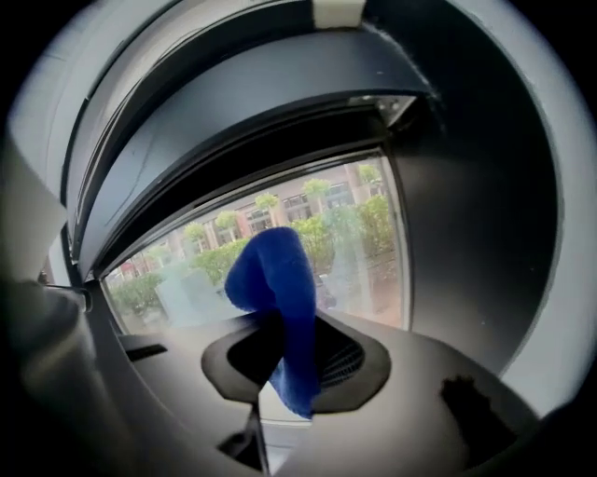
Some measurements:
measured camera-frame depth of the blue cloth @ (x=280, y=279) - 9.5 centimetres
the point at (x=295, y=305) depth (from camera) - 8.7 centimetres
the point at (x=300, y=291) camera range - 9.0 centimetres
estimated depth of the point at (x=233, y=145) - 5.6 centimetres
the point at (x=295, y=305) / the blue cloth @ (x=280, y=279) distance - 2.0 centimetres
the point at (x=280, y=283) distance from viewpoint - 9.4 centimetres
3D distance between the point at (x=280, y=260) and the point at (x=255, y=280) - 2.9 centimetres
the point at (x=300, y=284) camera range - 9.2 centimetres
